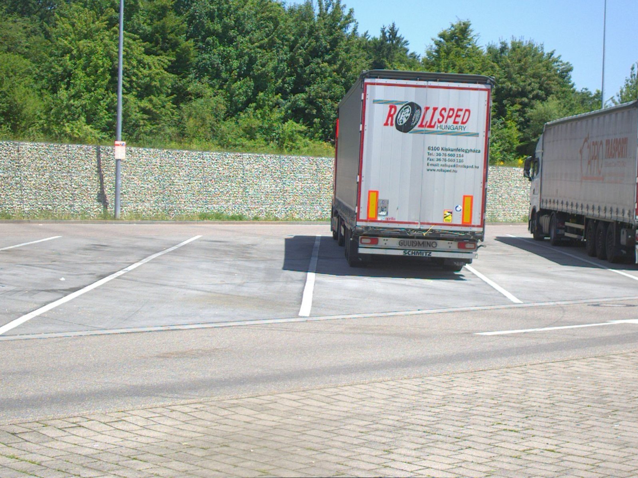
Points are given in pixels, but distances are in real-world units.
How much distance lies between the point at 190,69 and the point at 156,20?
2.38 metres

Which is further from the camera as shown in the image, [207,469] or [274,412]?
[274,412]

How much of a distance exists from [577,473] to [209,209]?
44220 mm

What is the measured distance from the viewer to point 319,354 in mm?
13920

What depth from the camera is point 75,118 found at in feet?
165

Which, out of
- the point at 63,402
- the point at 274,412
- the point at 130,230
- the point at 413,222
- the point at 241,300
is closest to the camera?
the point at 274,412

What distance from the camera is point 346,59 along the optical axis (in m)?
60.9

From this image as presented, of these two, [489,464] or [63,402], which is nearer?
[489,464]

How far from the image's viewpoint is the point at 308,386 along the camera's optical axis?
11258mm

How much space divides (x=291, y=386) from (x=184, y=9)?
1862 inches

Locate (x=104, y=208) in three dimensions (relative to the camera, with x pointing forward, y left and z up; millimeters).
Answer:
(48046, 7518, 1051)

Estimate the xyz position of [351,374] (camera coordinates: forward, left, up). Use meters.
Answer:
(12.26, -0.29, -1.21)

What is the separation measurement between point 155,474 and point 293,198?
4751 centimetres

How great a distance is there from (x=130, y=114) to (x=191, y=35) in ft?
19.0

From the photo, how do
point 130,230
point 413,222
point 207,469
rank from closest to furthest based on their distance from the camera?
point 207,469
point 413,222
point 130,230

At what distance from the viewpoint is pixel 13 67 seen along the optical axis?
49.6 meters

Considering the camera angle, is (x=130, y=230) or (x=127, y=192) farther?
(x=127, y=192)

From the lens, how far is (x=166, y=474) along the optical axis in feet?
23.2

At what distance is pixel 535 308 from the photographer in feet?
70.1

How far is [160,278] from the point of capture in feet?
78.7

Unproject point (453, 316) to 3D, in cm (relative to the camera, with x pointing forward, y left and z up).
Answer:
(1965, -194, -110)

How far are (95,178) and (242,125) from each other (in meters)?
9.71

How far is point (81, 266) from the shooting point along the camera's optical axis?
2610 centimetres
